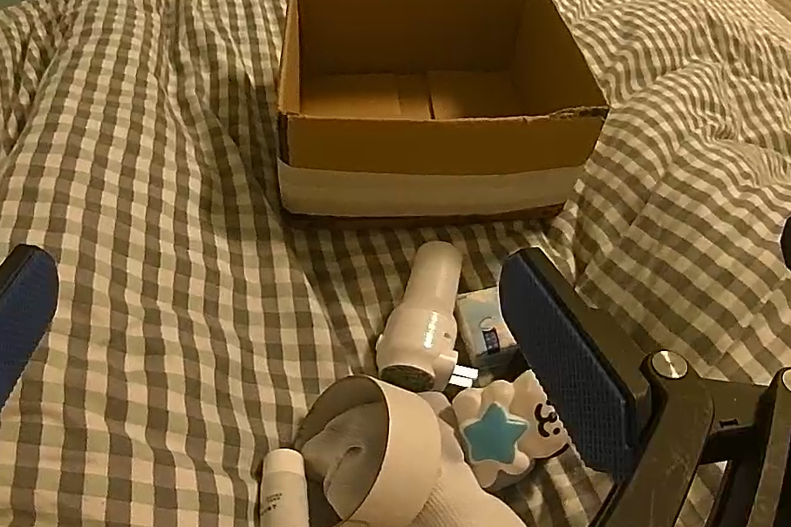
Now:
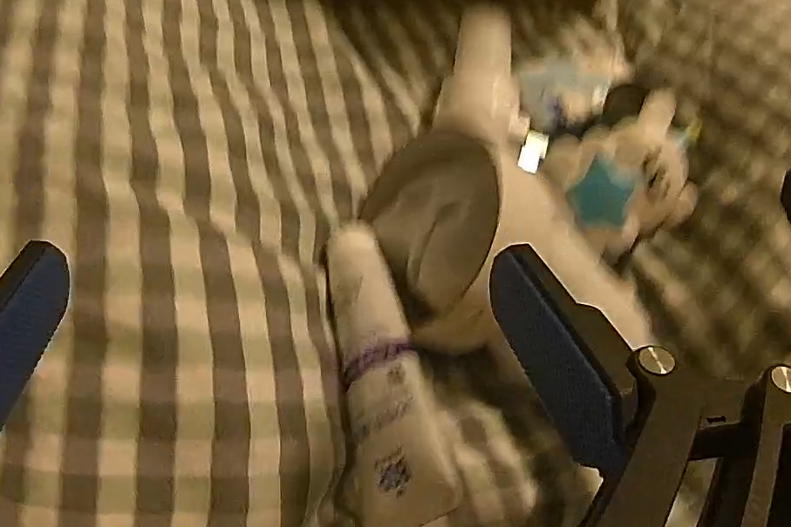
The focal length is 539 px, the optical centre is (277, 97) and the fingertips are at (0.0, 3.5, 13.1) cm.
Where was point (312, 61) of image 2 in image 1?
[274, 298]
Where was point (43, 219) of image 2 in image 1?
[38, 441]
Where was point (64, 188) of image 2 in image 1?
[55, 418]
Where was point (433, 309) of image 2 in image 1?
[338, 517]
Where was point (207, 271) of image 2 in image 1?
[158, 486]
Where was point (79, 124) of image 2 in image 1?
[69, 367]
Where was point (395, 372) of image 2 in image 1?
out of view
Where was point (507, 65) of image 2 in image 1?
[452, 296]
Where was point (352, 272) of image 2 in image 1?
[275, 488]
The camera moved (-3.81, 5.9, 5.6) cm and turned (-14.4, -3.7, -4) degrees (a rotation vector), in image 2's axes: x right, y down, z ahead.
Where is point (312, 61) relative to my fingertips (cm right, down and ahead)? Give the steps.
In image 1: (274, 298)
Lens distortion: too large to triangulate
Estimated depth ≈ 27.1 cm
Right of the camera = (x - centre x) × depth / focal length = (312 - 277) × 27.1 / 539 = 1.8 cm
Down from the camera = (y - centre y) × depth / focal length = (61 - 97) × 27.1 / 539 = -1.8 cm
From the fingertips = (right, down, depth) - fingertips = (1.8, -1.8, 27.1) - (0.0, 3.5, 13.1) = (1.8, -5.3, 14.0) cm
Is that point where the fingertips would close? no
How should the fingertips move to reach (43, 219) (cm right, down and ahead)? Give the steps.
In image 1: (38, 441)
Lens distortion: too large to triangulate
Estimated depth ≈ 13.9 cm
Right of the camera ≈ -6.6 cm
Down from the camera ≈ 3.4 cm
From the fingertips = (right, down, depth) - fingertips = (-6.6, 3.4, 13.9) - (0.0, 3.5, 13.1) = (-6.6, -0.1, 0.8) cm
Is that point where the fingertips would close? no
